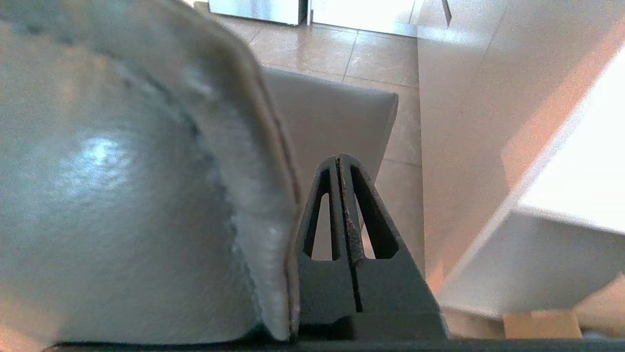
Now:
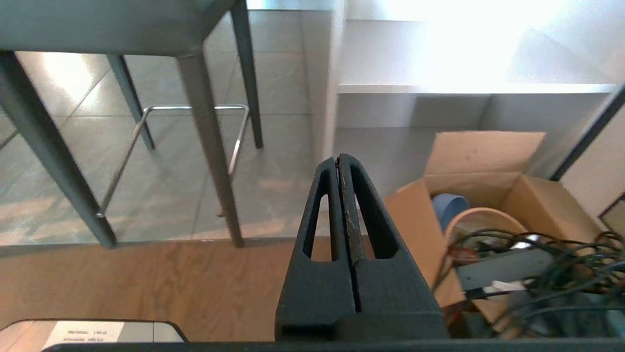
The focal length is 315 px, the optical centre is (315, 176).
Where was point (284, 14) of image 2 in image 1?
[396, 40]
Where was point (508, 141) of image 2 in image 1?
out of view
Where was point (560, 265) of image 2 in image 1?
out of view
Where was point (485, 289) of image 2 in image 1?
out of view
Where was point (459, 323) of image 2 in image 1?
out of view
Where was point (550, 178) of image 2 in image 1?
out of view
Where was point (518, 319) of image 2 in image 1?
out of view
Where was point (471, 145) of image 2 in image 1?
out of view
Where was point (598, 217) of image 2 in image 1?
out of view
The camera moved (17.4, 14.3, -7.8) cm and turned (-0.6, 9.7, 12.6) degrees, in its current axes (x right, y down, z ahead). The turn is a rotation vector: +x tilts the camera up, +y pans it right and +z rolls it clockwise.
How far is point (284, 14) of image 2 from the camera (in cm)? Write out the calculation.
Match in image 1: (396, 40)
Lens distortion: small
Corrected for the turn = (396, 40) rotated by (0.6, -9.7, -12.6) degrees = (311, 31)
Disparity in x = 311 − 284 = 27 px
Pixels from centre = 311 − 315 = -4 px
Depth = (focal length × move right − pixels from centre × move ahead) ÷ disparity = (315 × 17.4 − (-4) × (-7.8)) ÷ 27 = (5481 − 31.2) ÷ 27 = 5449.8 ÷ 27 = 201.8 cm
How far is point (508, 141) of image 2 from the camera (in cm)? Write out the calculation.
Match in image 1: out of view, so can't triangulate
Depth ≈ 67.0 cm
